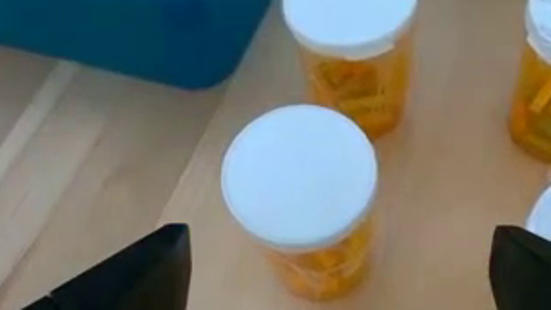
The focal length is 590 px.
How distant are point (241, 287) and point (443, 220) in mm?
81

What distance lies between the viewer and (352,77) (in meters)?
0.207

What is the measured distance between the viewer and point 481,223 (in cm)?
22.1

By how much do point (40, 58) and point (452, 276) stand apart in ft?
0.746

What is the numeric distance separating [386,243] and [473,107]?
0.237 ft

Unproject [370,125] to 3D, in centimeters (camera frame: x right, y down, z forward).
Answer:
(3.9, -1.2, 23.9)

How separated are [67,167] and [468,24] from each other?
0.196m

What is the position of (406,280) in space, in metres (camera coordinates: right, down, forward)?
(0.048, 0.046, 0.215)

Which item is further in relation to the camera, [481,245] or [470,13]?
[470,13]

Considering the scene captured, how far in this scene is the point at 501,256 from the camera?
9.8 cm

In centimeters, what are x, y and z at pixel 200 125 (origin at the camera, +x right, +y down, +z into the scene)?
(-3.4, -1.3, 26.6)

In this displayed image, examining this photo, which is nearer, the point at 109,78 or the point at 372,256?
the point at 372,256

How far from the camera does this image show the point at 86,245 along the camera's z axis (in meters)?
0.245

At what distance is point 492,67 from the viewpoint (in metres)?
0.257

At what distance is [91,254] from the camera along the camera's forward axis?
0.242m

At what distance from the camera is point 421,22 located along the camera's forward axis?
0.908 feet

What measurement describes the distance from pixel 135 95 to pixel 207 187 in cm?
6.6

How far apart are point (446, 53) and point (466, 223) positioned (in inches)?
3.31

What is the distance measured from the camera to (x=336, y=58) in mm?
197

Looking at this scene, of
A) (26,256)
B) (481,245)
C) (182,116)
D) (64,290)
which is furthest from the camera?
(182,116)

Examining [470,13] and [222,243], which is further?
[470,13]

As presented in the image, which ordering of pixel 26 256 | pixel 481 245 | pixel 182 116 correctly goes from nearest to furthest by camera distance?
pixel 481 245 → pixel 26 256 → pixel 182 116

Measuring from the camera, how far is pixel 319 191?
164 millimetres
